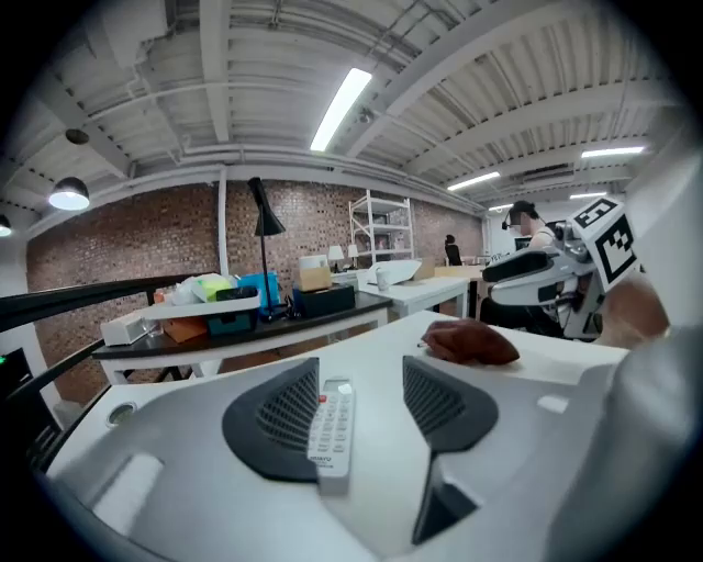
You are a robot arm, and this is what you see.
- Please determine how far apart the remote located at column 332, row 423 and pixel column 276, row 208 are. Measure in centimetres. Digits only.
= 285.5
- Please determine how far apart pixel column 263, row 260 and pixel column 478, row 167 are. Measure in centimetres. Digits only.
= 486.0
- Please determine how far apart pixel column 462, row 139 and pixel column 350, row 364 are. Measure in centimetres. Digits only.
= 360.6
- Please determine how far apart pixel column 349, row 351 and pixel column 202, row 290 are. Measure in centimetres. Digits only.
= 51.3
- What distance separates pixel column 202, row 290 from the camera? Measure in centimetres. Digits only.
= 43.0
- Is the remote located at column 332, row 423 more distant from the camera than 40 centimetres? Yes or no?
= no
